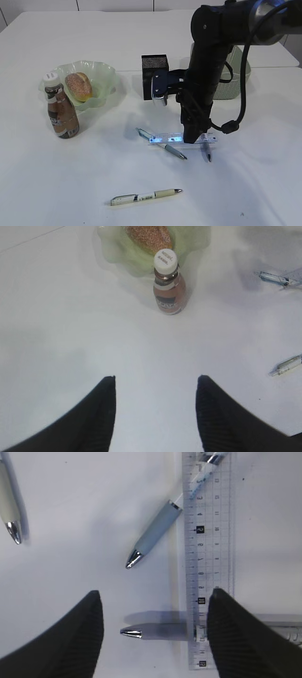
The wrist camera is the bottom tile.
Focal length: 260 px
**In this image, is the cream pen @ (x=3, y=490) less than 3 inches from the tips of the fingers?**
no

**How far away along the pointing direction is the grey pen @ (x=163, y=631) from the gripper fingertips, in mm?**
roughly 45 millimetres

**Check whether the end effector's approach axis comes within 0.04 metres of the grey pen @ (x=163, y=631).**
no

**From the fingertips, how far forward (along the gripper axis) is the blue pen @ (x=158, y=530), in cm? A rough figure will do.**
roughly 6 centimetres

